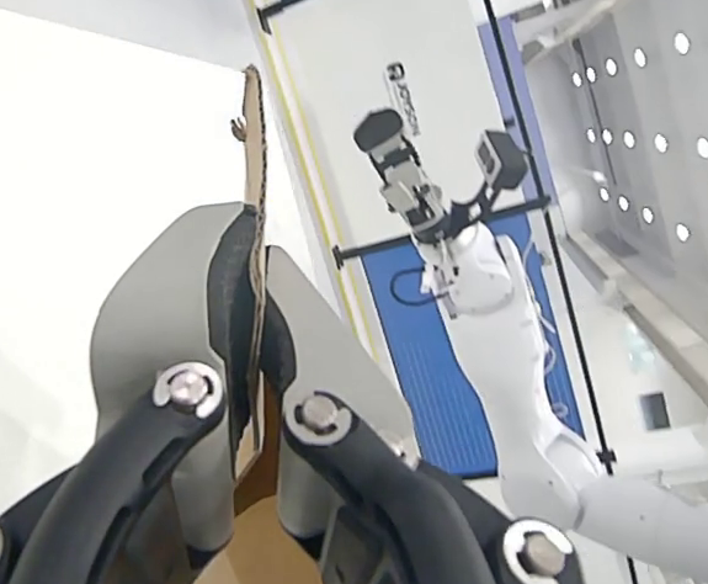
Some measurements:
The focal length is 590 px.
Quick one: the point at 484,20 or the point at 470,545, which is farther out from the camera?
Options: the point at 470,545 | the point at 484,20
the point at 484,20
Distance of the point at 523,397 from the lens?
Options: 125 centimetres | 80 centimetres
80 centimetres
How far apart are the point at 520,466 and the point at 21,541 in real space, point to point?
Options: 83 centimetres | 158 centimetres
83 centimetres
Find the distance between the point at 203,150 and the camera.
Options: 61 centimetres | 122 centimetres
61 centimetres
